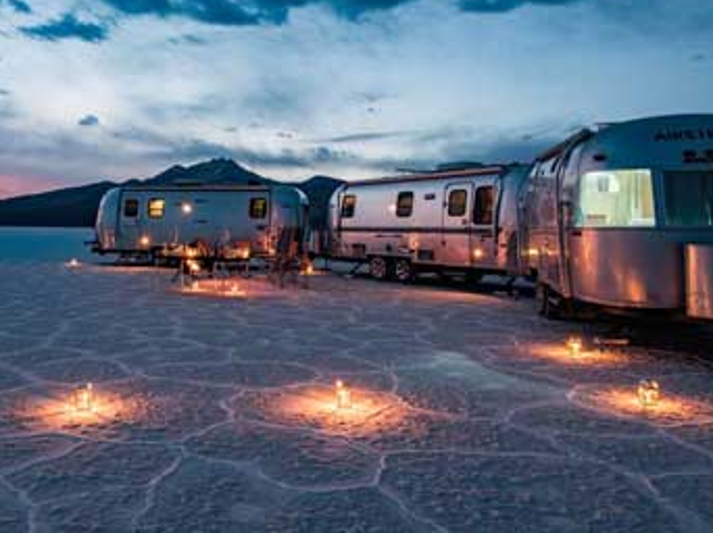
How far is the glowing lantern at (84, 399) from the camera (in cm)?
483.2
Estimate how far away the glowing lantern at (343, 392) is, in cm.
496.9
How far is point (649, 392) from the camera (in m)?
5.125
